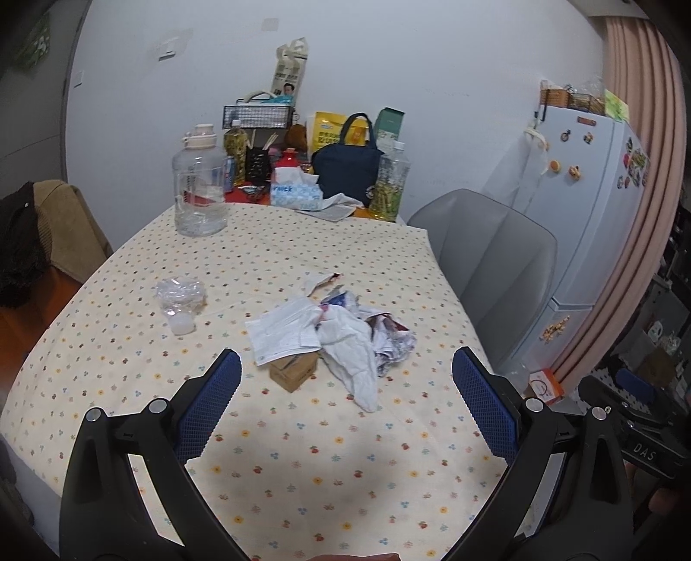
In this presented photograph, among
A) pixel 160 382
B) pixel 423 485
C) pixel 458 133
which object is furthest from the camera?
pixel 458 133

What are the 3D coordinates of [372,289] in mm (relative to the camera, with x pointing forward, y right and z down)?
(441, 45, 22)

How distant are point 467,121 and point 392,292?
100.8cm

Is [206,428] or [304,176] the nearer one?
[206,428]

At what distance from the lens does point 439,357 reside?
333 millimetres

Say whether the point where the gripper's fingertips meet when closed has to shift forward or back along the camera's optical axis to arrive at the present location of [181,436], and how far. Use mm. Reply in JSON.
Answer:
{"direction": "back", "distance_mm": 74}

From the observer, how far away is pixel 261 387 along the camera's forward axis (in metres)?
0.25

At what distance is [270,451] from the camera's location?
19.3 centimetres

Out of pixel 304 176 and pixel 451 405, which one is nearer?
pixel 451 405

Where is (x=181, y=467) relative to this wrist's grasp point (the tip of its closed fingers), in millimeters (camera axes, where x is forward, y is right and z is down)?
(-89, -39, 11)

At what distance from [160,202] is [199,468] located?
4.211 feet

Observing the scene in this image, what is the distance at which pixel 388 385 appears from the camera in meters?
0.28

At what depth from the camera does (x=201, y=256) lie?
1.401ft

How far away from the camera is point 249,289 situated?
0.38m

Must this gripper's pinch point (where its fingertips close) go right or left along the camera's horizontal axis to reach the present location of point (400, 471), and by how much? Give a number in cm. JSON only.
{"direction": "right", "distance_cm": 5.2}

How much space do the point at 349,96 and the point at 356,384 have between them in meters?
1.05

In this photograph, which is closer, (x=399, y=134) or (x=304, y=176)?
(x=304, y=176)

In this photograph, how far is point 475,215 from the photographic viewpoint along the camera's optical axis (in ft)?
2.33

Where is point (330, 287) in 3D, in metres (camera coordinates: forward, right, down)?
(0.423, -0.024, 0.018)

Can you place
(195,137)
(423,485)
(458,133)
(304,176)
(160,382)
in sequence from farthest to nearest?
1. (458,133)
2. (304,176)
3. (195,137)
4. (160,382)
5. (423,485)

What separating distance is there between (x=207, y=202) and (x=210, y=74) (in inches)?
31.97

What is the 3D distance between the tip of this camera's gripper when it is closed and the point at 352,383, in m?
0.15

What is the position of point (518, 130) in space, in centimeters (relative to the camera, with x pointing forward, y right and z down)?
(96.2, 86.0, -72.1)

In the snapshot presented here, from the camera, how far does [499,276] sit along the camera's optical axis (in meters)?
0.63

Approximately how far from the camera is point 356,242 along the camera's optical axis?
58.0 centimetres

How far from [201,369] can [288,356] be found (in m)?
0.10

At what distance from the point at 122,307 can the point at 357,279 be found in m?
0.39
